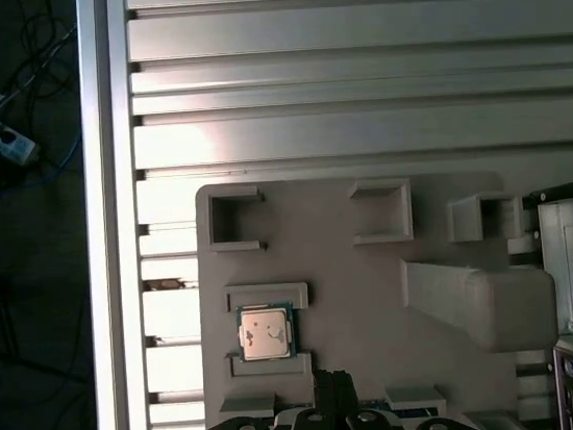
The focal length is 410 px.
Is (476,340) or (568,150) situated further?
(568,150)

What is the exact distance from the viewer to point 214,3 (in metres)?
0.31

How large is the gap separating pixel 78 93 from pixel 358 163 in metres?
1.13

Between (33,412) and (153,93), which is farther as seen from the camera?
(33,412)

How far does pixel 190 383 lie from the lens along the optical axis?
0.29 metres

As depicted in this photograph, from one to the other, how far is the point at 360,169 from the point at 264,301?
117mm

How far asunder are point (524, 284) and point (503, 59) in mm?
222

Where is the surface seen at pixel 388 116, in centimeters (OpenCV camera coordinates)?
(7.4, -7.2, 30.0)

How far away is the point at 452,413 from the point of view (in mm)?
276

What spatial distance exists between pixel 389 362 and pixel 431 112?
7.16 inches

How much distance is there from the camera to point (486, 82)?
0.30m

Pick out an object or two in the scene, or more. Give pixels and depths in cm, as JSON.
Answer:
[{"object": "grey fixture plate", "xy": [387, 298], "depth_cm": 28.3}, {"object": "cpu", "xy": [267, 333], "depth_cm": 27.1}]

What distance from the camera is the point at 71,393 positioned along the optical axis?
1111mm

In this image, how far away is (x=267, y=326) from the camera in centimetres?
27.1

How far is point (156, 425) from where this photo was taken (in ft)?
0.95

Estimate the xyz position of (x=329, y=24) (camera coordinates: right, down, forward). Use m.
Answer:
(0.032, -0.140, 0.306)

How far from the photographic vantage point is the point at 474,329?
15.1 centimetres

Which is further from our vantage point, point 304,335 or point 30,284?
point 30,284
